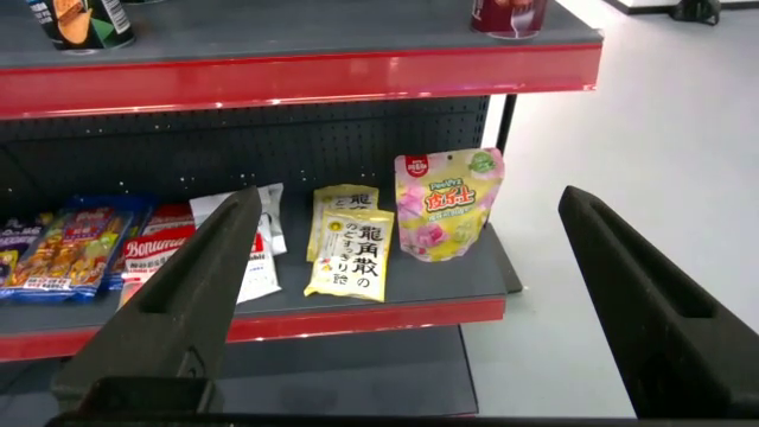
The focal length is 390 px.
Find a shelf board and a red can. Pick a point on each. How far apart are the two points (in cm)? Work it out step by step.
Shelf board: pixel (228, 53), depth ≈ 32.9 cm
Red can: pixel (506, 18), depth ≈ 33.3 cm
Gap in the image plane ≈ 23.8 cm
Depth gap = 33.3 - 32.9 = 0.4 cm
Total distance = √(gap in the image plane² + depth gap²) = √(23.8² + 0.4²) = 23.8 cm
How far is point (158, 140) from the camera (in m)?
0.737
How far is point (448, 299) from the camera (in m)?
0.658
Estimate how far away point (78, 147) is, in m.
0.731
